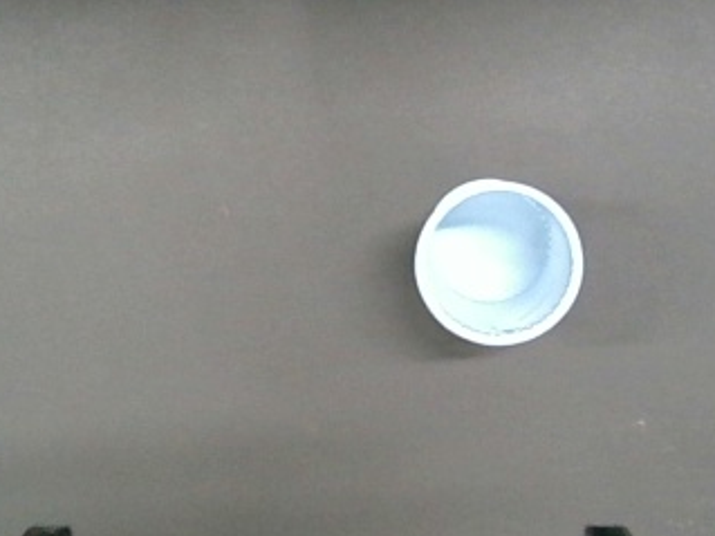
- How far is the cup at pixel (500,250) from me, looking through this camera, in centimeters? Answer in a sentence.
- Along the camera's viewing axis, the cup at pixel (500,250) is 56.9 cm out.
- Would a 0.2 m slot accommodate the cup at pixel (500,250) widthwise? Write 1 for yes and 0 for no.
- 1
